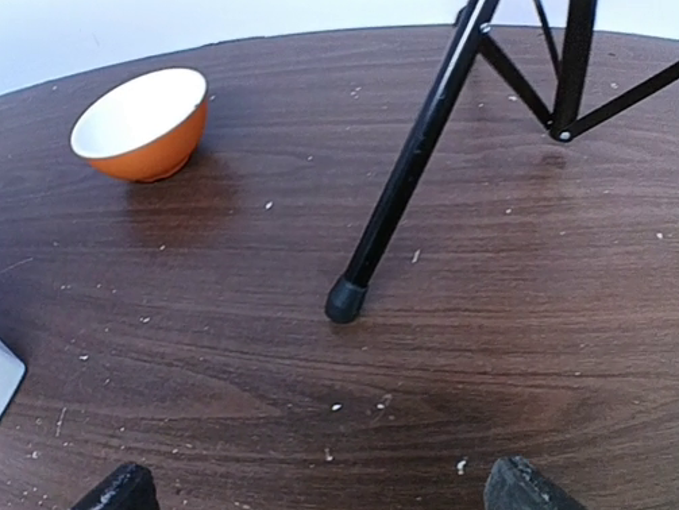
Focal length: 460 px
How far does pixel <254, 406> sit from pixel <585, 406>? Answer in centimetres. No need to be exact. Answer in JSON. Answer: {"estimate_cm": 17}
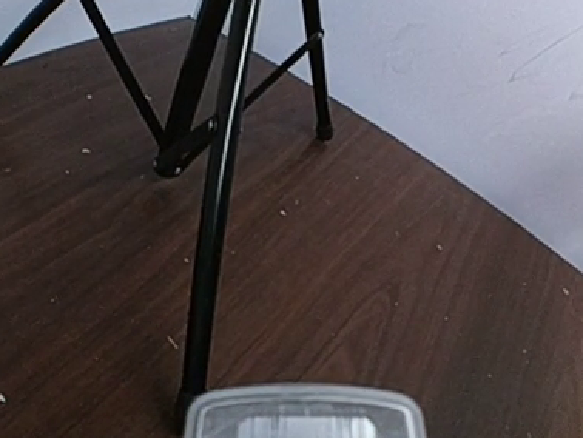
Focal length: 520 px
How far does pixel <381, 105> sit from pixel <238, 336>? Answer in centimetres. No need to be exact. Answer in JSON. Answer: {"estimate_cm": 44}
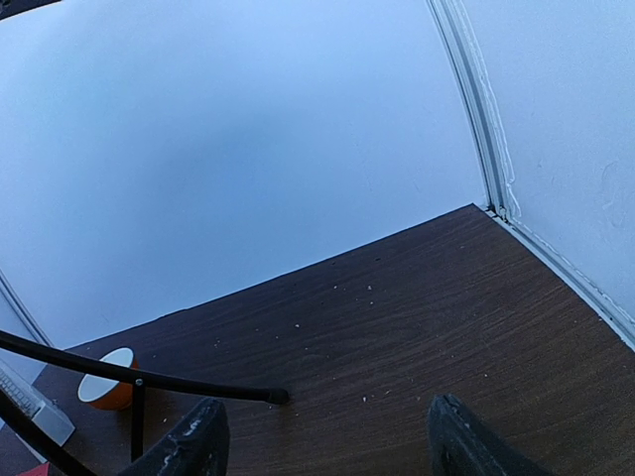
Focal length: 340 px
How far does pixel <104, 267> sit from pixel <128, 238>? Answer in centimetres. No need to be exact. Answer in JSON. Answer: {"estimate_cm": 11}
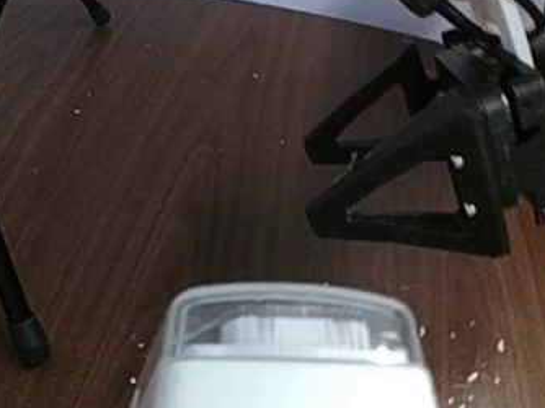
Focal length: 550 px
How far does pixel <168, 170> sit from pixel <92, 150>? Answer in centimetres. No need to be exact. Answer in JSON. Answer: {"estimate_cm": 6}
